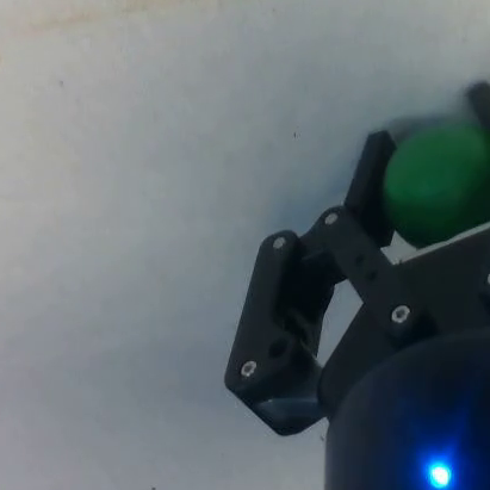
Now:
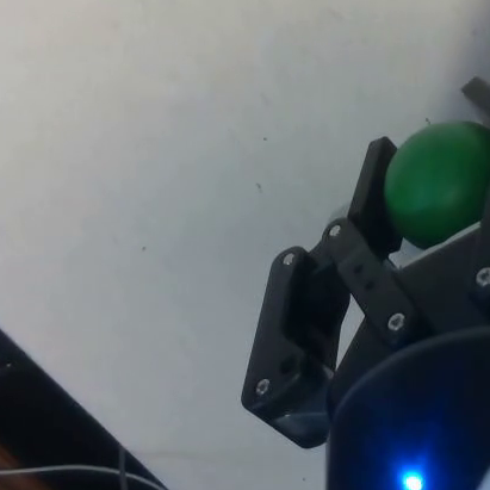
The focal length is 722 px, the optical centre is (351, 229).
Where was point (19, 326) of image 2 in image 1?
out of view
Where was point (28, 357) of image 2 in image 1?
out of view
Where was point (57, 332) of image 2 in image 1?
out of view
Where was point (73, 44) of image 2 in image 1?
[93, 289]
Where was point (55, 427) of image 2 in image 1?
out of view
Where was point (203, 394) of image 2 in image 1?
out of view
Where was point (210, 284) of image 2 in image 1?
out of view
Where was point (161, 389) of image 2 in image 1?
out of view
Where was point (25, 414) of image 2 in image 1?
out of view
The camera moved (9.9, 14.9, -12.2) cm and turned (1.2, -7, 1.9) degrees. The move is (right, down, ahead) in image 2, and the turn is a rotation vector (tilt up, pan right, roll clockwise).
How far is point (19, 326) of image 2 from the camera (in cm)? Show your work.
Same point in image 1: out of view, so can't triangulate
Estimated depth ≈ 63.7 cm
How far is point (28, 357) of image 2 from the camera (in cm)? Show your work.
Same point in image 1: out of view, so can't triangulate
Estimated depth ≈ 67.1 cm
